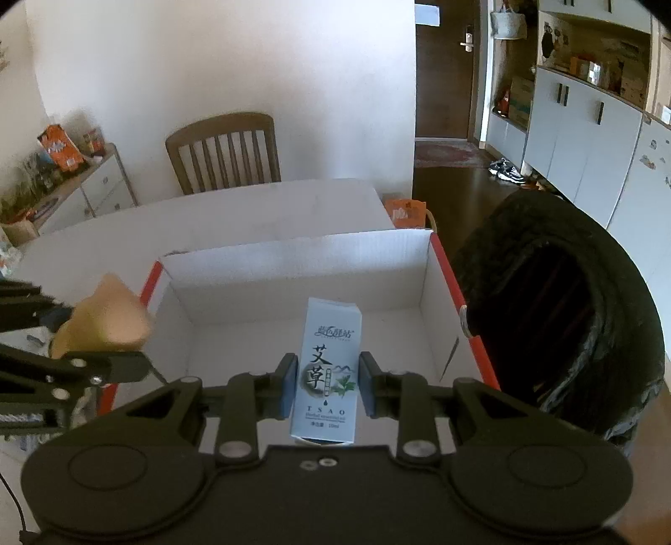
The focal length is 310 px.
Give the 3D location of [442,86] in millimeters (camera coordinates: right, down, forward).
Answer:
(1036, -1848, 2308)

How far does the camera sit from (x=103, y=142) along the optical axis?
991 millimetres

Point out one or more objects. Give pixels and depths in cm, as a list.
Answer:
- small pale-blue carton (329,369): 13.3 cm
- dark round cushioned seat (566,315): 43.7 cm

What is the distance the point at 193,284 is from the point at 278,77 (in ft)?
3.30

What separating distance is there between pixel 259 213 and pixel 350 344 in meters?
0.43

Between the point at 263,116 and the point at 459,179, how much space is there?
170.7 centimetres

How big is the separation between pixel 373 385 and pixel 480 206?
6.990ft

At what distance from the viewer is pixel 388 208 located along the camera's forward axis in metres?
1.27

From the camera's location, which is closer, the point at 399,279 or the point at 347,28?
the point at 399,279

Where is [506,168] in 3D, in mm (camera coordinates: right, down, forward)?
(1420, -950, 2089)

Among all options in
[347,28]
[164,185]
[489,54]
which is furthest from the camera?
[489,54]

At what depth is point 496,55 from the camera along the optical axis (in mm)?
1864

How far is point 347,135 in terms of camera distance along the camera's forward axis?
1.15 m

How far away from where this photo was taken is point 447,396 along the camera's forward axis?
0.08 metres

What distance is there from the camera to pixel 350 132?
1138mm

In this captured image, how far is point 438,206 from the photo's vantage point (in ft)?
6.22

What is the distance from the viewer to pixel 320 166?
1.24 meters

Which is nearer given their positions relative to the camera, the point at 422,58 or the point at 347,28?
the point at 347,28
